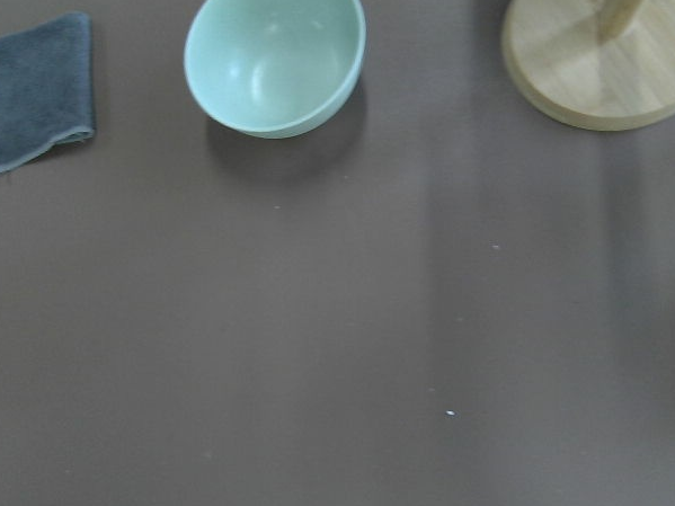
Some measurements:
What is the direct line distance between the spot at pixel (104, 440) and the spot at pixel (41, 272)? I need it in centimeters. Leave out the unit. 15.3
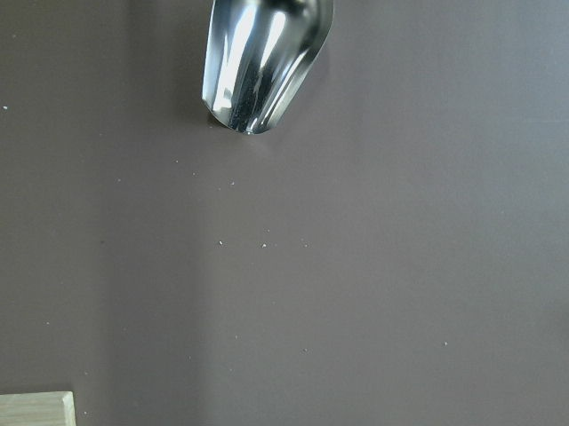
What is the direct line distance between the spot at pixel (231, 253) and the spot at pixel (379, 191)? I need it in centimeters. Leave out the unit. 14.5
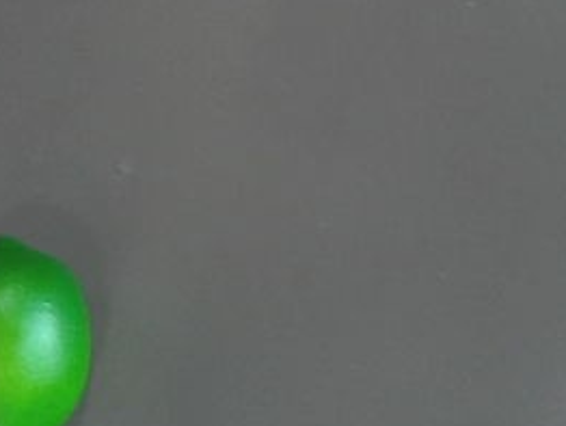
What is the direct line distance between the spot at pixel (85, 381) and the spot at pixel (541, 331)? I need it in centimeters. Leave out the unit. 15.9
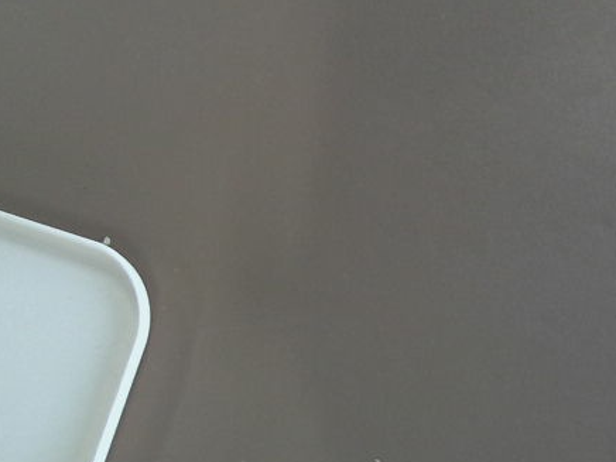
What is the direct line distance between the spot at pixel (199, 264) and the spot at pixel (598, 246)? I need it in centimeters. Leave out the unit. 16.2
